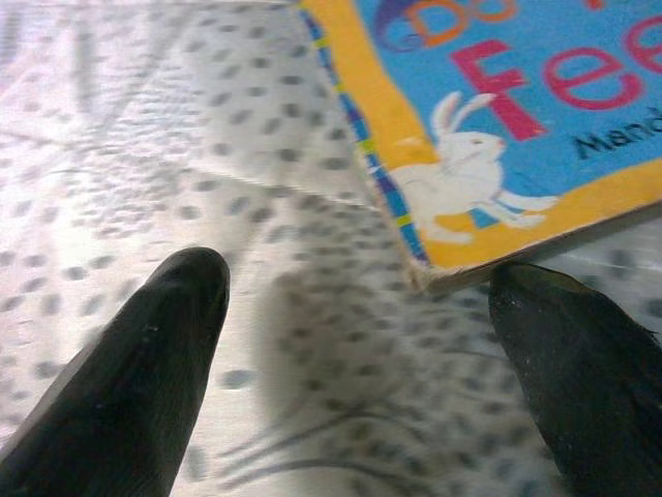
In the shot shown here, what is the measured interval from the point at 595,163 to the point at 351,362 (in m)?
0.08

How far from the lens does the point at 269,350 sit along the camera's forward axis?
0.367 feet

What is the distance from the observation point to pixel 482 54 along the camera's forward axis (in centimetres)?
13.2

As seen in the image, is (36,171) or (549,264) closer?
(549,264)

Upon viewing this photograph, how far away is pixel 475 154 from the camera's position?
0.12 meters

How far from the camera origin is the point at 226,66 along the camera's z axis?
0.18 m

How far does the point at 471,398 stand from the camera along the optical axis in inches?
3.59

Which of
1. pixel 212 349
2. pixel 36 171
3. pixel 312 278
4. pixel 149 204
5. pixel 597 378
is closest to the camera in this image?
pixel 597 378

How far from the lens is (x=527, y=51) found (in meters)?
0.13

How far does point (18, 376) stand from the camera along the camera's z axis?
0.14 metres

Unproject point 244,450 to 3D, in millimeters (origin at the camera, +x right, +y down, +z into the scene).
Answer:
(-21, 50, 102)

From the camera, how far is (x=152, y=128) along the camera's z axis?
0.571 ft

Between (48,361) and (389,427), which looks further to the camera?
(48,361)

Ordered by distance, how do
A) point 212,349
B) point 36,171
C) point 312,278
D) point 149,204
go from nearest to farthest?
point 212,349
point 312,278
point 149,204
point 36,171

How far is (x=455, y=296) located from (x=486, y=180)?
0.03 m

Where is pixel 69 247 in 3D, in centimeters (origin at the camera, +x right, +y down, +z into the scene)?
(-9.8, 0.0, 15.7)

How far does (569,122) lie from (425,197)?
0.141 ft

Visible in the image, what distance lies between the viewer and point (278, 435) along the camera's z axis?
101 millimetres

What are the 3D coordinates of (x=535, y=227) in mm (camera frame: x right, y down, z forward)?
(49, -5, 101)

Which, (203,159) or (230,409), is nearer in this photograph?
(230,409)

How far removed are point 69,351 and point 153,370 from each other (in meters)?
0.09

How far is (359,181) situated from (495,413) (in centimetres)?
7.3
